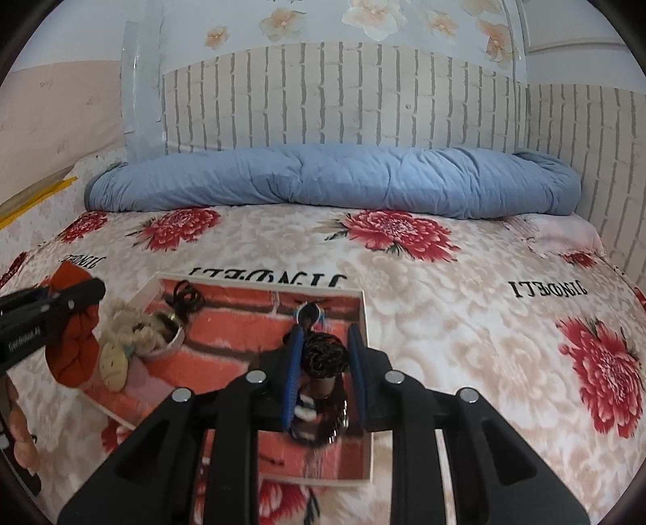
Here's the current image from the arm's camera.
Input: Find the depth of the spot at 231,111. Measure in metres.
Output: About 0.912 m
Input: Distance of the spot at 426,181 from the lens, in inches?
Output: About 24.3 in
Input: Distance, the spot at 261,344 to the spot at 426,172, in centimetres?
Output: About 62.1 cm
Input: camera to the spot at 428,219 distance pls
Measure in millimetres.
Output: About 624 mm
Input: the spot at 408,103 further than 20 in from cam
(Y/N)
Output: Y
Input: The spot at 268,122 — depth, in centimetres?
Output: About 94.1 cm
